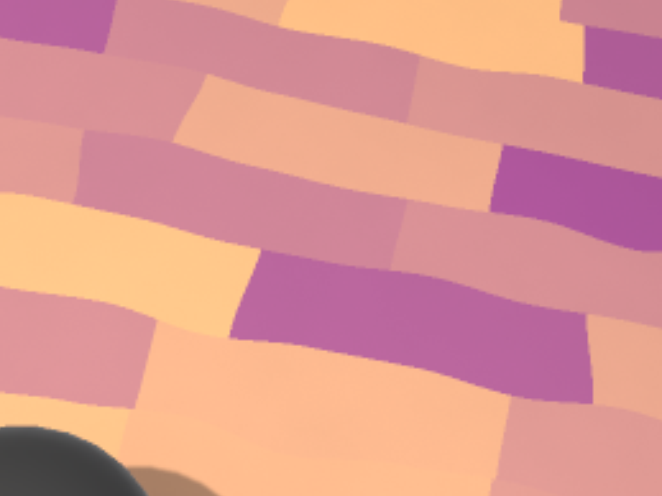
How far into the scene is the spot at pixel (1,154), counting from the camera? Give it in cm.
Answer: It's roughly 31.1 cm from the lens.
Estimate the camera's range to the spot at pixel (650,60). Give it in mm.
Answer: About 350 mm.
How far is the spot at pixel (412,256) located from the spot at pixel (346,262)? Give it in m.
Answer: Around 0.017 m, point to point.
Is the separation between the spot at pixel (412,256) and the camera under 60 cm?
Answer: Yes
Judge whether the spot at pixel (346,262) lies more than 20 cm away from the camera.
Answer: Yes
